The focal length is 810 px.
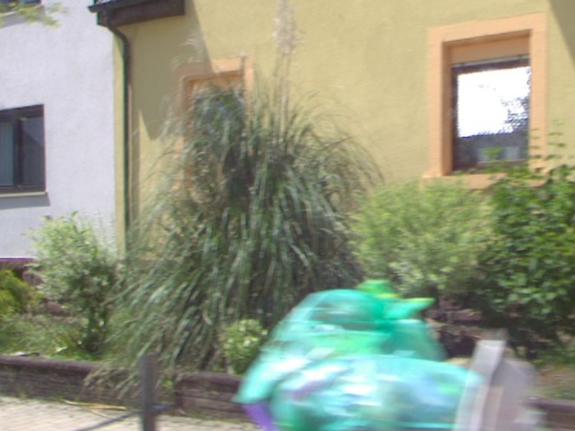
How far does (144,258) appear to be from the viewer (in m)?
7.93

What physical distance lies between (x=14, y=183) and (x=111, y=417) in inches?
298

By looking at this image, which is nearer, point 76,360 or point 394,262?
point 394,262

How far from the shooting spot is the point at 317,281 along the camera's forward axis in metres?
7.65

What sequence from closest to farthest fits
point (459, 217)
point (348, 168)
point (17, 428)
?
point (459, 217), point (17, 428), point (348, 168)

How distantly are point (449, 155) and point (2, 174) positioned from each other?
8.36m

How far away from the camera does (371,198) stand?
7759 mm

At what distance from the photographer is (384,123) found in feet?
30.9

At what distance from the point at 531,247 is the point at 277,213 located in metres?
2.44

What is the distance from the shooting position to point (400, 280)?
6791mm

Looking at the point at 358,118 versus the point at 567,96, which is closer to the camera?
the point at 567,96

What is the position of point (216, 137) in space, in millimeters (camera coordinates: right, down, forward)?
(-655, -704, 7801)

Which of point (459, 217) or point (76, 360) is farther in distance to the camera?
point (76, 360)

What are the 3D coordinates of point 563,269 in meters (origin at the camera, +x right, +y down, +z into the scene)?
(2.18, 0.40, 6.19)

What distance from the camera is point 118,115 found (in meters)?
12.0

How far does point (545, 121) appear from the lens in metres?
8.31

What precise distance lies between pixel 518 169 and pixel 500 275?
3.72 ft

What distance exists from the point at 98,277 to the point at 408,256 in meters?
3.71

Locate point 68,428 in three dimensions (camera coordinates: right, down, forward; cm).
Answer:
(-188, 177, 700)

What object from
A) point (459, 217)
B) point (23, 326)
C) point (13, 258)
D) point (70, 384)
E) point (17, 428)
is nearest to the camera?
point (459, 217)

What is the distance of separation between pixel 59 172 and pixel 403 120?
19.6 feet

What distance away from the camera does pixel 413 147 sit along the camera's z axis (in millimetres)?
9200

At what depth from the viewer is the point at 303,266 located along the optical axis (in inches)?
308
